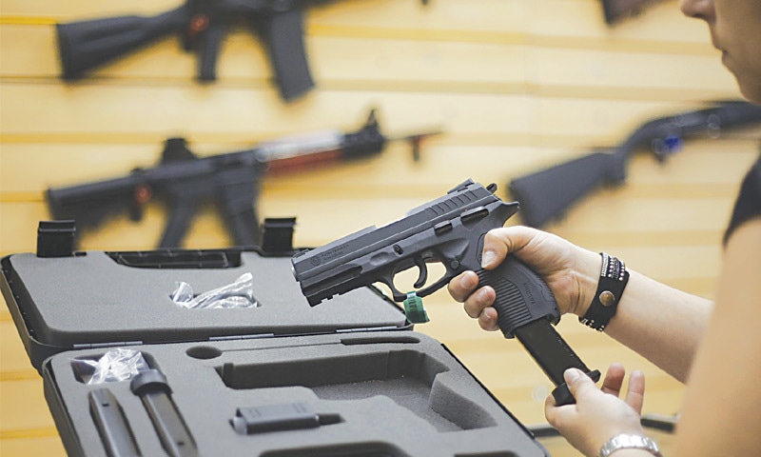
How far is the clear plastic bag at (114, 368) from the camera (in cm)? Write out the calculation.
Edges: (75, 375), (144, 358)
Real size across the view: about 5.2 cm
Apparent size = sqrt((144 - 75)^2 + (375 - 358)^2) = 71 px
Focal length: about 1730 px
Distance = focal length * real size / apparent size = 1730 * 5.2 / 71 = 126.7 cm
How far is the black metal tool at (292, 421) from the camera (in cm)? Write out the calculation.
Edges: (230, 423), (337, 414)
Real size across the view: about 7.4 cm
Apparent size = sqrt((337 - 230)^2 + (423 - 414)^2) = 107 px
Distance = focal length * real size / apparent size = 1730 * 7.4 / 107 = 119.6 cm
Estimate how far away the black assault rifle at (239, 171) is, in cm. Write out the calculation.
Edges: (44, 193), (385, 149)
Real size across the view: about 33.9 cm
Apparent size = sqrt((385 - 44)^2 + (193 - 149)^2) = 344 px
Distance = focal length * real size / apparent size = 1730 * 33.9 / 344 = 170.5 cm
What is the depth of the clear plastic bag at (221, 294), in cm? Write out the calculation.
Edges: (170, 299), (253, 287)
Real size across the view: about 6.7 cm
Apparent size = sqrt((253 - 170)^2 + (299 - 287)^2) = 84 px
Distance = focal length * real size / apparent size = 1730 * 6.7 / 84 = 138.0 cm
